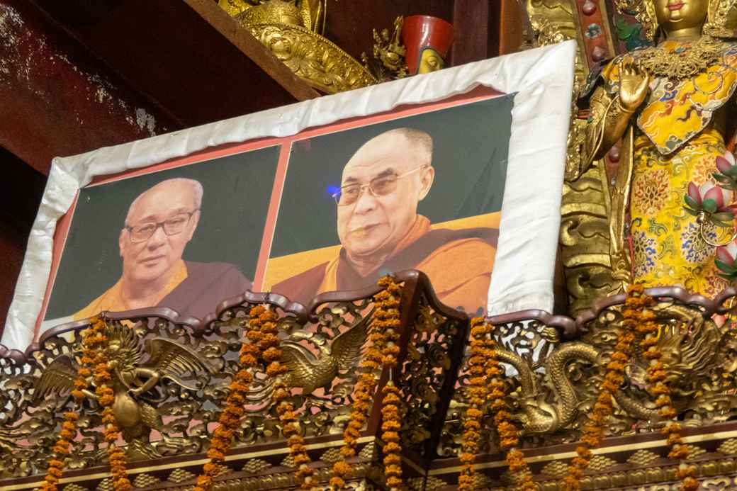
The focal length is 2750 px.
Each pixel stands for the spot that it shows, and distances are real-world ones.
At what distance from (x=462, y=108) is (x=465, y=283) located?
2.49 ft

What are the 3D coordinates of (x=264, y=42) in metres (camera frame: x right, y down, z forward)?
(-0.34, -0.66, 8.98)

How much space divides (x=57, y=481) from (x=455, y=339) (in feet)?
2.70

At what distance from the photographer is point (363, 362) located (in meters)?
4.73

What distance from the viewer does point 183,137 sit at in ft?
23.9

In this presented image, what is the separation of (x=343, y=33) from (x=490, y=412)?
5430 millimetres

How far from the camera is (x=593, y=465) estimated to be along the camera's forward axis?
15.1 ft

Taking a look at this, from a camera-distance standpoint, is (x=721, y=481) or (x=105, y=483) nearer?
(x=721, y=481)

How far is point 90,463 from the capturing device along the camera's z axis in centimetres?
524

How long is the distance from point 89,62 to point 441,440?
151 inches

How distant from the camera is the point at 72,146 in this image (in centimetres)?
817

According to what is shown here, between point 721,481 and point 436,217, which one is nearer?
point 721,481

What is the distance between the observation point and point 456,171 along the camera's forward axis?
20.9ft

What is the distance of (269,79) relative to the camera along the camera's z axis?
841cm

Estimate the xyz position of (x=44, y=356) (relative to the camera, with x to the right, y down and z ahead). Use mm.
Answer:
(-628, 214, 5328)

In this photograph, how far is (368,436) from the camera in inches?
184

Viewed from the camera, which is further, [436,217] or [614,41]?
[614,41]

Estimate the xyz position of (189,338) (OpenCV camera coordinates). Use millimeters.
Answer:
(-332, 172, 5093)

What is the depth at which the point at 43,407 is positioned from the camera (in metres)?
5.35

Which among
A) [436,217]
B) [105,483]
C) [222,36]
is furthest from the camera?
[222,36]

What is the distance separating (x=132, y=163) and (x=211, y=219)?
1.60ft

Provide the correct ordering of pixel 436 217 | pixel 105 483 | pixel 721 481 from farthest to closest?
pixel 436 217 → pixel 105 483 → pixel 721 481

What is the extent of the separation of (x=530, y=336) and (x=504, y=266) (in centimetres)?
67
